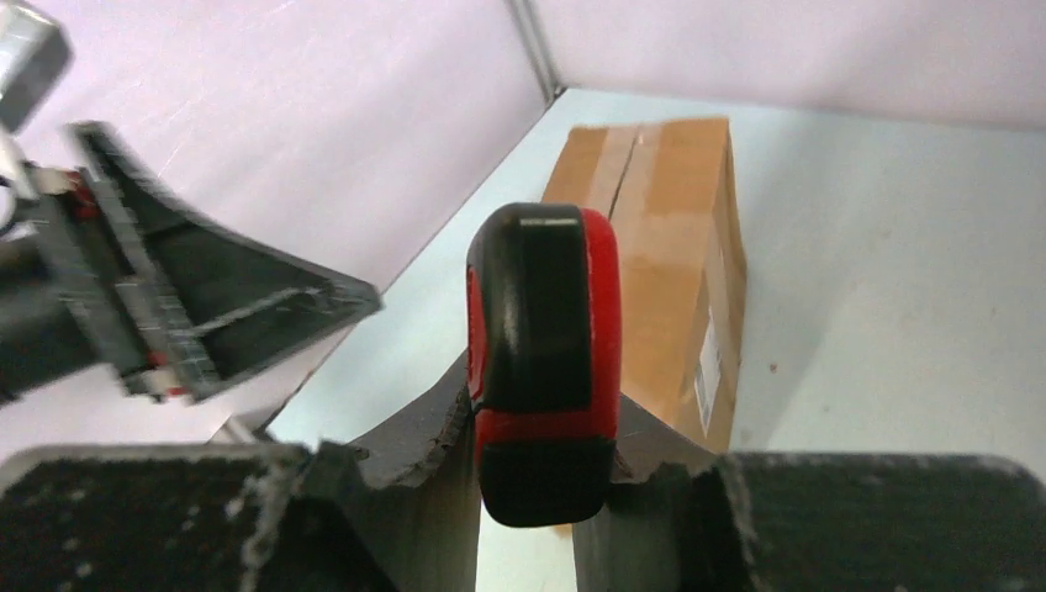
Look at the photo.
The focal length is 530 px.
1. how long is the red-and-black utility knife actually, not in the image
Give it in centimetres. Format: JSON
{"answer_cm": 5.0}
